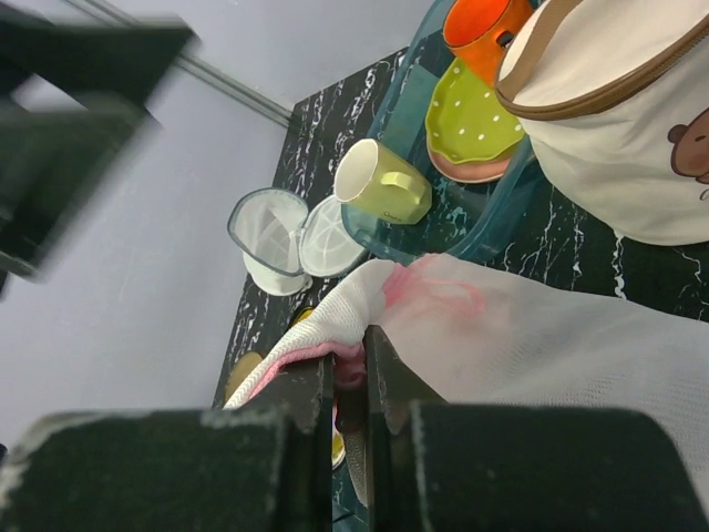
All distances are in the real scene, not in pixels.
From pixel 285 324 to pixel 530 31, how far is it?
58.0 centimetres

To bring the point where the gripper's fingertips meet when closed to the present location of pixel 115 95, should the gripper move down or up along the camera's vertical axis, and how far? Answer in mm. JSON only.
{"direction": "up", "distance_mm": 116}

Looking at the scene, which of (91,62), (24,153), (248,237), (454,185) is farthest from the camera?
(248,237)

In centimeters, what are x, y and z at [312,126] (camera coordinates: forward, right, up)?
(89.5, -9.5, 29.7)

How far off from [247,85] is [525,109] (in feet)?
2.688

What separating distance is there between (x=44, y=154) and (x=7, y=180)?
1.9 cm

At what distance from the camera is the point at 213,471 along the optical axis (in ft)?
0.106

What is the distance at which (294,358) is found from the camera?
10.1 centimetres

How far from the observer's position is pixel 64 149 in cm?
15.6

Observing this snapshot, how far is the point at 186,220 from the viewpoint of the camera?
89.1 cm

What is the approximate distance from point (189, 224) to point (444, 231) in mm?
579

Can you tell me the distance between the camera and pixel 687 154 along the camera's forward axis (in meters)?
0.272

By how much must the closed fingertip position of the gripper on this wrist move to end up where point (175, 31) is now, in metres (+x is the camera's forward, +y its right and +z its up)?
(0.072, -0.093, 0.142)

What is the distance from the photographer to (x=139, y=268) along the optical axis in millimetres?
836

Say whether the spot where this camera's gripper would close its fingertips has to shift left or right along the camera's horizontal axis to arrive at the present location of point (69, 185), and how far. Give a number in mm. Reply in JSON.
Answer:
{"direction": "left", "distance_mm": 110}

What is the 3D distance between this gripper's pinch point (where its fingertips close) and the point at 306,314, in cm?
57.8

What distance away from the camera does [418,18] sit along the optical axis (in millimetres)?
661

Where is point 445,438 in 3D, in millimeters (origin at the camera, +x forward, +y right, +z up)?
(37, 7, -14)

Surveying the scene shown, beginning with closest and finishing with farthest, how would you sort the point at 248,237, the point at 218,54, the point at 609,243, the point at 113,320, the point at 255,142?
1. the point at 609,243
2. the point at 248,237
3. the point at 113,320
4. the point at 218,54
5. the point at 255,142

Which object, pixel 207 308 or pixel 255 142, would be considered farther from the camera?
pixel 255 142

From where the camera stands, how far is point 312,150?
0.866 metres

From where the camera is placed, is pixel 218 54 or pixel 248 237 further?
pixel 218 54

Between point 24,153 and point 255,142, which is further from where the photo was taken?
point 255,142

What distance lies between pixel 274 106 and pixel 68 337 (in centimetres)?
63.9

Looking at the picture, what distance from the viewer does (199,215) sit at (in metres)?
0.909

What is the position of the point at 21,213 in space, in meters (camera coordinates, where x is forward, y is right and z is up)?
(0.169, -0.133, 0.023)

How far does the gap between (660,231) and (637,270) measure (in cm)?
4.4
